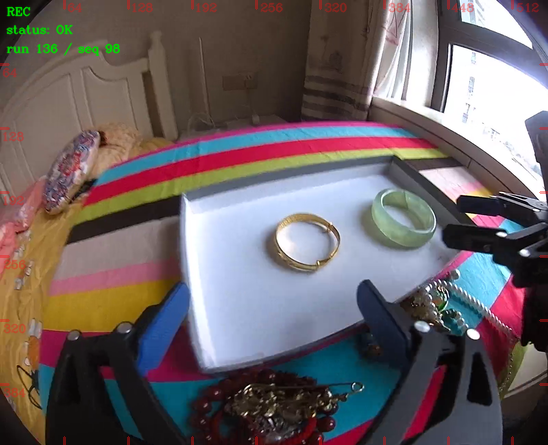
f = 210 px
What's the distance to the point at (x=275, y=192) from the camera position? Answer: around 23.9cm
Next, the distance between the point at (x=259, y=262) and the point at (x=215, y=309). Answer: around 5.4cm
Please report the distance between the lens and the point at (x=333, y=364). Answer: around 11.6cm
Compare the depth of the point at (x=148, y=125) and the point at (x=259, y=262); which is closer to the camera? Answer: the point at (x=259, y=262)
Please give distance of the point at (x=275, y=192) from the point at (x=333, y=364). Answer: around 18.4cm
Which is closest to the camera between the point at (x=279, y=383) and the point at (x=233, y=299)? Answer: the point at (x=279, y=383)
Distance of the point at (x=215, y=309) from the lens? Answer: around 14.5cm
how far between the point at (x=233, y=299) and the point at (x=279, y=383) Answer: around 7.2cm
